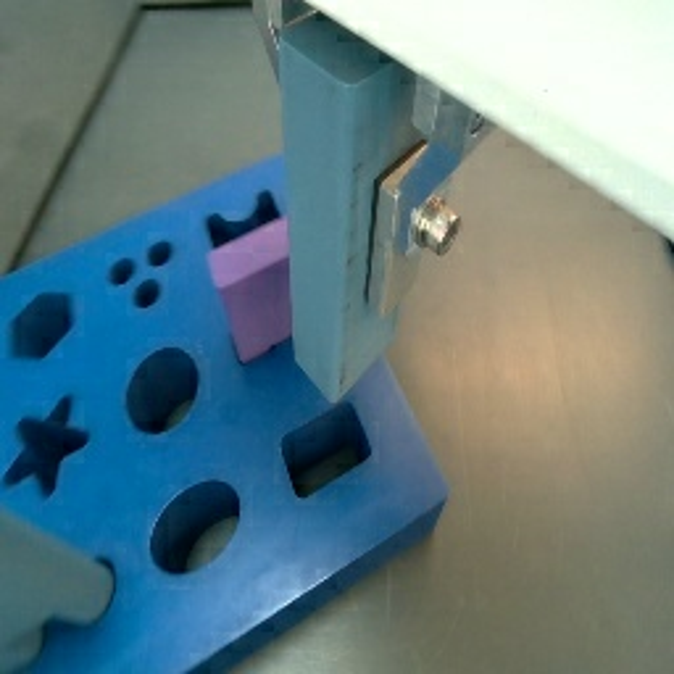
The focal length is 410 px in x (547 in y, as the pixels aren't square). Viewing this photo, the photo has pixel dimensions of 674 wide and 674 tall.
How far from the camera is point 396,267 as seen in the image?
0.442 feet

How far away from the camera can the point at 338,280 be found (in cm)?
13.5

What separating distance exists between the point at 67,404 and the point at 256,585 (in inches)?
5.56

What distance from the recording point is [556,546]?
235 mm

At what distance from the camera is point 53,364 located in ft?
0.811

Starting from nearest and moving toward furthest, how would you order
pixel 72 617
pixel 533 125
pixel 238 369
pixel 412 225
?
pixel 533 125, pixel 412 225, pixel 72 617, pixel 238 369

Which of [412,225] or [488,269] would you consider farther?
[488,269]

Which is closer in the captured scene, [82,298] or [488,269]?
[82,298]

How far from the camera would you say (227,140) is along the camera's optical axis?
16.17 inches

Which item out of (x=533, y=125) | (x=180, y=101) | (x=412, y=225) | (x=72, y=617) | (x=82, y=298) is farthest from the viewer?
(x=180, y=101)

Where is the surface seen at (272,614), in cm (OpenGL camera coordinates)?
(-2.5, -9.3, -18.5)

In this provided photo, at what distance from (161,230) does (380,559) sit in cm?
21.9

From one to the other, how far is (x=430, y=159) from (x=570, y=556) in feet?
0.674

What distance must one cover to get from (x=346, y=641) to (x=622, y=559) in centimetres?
15.9

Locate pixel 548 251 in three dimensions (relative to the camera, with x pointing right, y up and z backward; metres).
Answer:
(0.176, 0.053, -0.328)

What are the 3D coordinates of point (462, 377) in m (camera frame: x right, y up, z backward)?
(0.092, -0.020, -0.285)

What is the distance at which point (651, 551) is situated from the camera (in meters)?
0.231

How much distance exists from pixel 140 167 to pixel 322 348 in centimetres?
32.7

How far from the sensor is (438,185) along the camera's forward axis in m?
0.122

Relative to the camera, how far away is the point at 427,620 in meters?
0.223

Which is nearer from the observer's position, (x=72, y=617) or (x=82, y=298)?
(x=72, y=617)

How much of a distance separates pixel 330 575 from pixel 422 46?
169mm

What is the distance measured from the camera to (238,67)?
468mm
